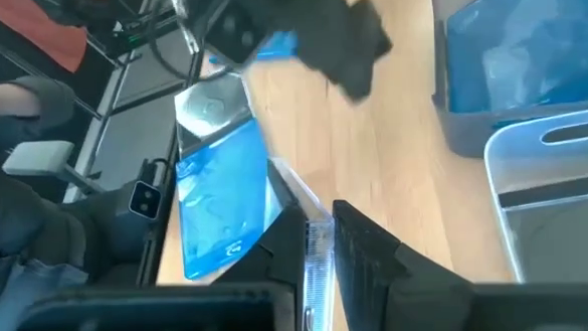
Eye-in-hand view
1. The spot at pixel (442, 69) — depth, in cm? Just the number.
33.7
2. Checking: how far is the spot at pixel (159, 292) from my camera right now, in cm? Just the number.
3.5
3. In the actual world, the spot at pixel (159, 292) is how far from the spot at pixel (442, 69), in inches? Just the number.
14.3
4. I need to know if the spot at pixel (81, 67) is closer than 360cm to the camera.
Yes.
